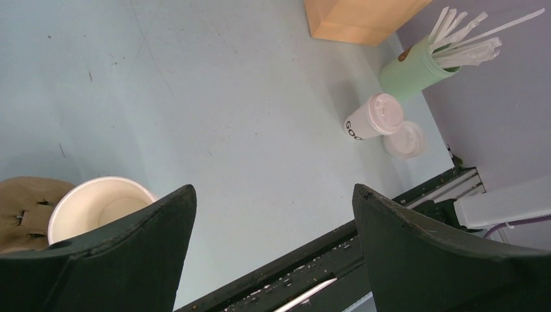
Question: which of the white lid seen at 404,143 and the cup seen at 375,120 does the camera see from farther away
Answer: The white lid is deeper.

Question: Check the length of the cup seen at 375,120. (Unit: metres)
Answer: 0.120 meters.

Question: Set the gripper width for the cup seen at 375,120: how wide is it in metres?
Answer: Around 0.078 meters, I'd say.

